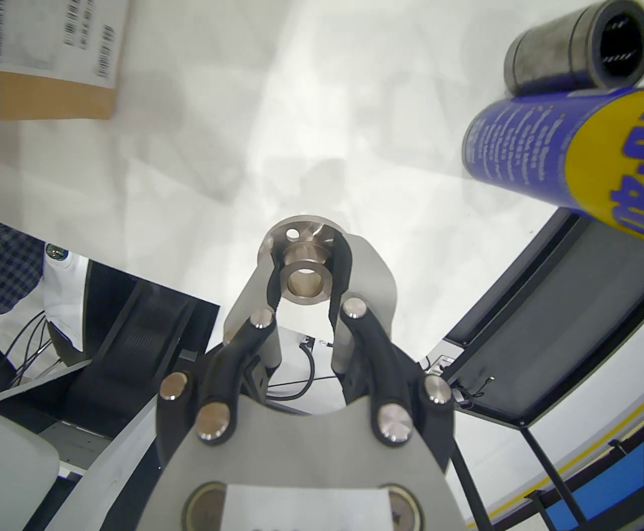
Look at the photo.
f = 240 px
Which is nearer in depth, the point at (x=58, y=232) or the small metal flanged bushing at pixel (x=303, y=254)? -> the small metal flanged bushing at pixel (x=303, y=254)
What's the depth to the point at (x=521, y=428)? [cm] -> about 64.6 centimetres
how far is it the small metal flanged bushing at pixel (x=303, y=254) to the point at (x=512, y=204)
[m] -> about 0.216 metres
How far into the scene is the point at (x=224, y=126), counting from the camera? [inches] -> about 7.4 inches
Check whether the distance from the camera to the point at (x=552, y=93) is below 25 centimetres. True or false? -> true
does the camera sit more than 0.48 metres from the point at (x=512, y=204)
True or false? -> false
